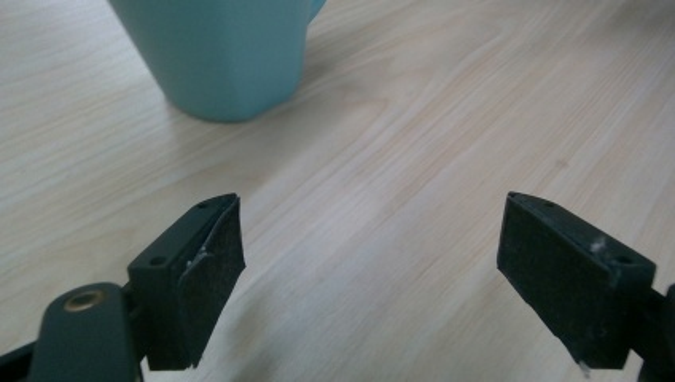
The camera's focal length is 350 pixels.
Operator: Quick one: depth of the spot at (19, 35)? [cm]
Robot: ~18.6cm.
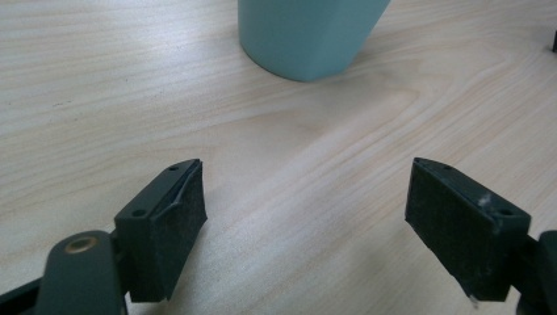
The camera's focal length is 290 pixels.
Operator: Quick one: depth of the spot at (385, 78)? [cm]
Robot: ~18.1cm.
